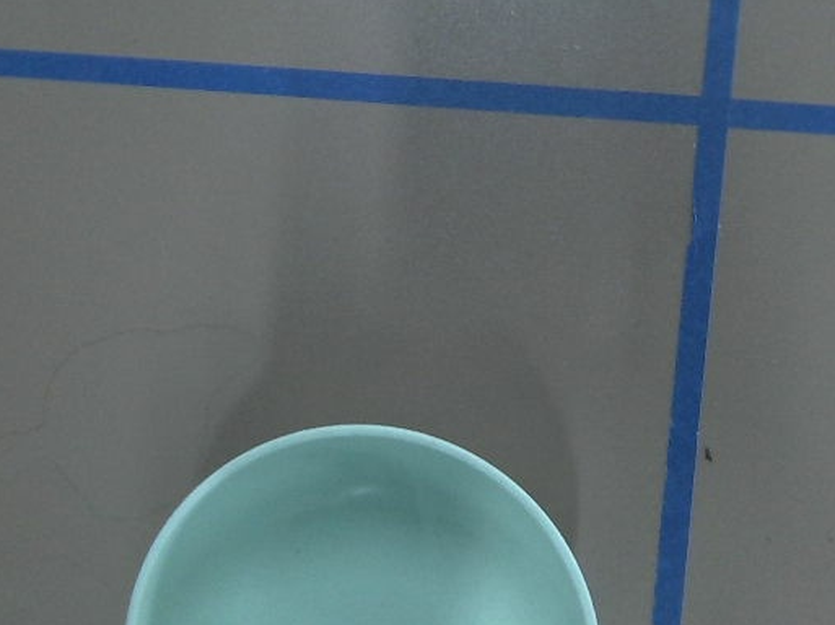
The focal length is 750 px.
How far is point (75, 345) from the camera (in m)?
0.272
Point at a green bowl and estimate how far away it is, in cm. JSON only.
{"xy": [358, 581], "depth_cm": 26.1}
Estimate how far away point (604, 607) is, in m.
0.264
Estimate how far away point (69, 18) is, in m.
0.271
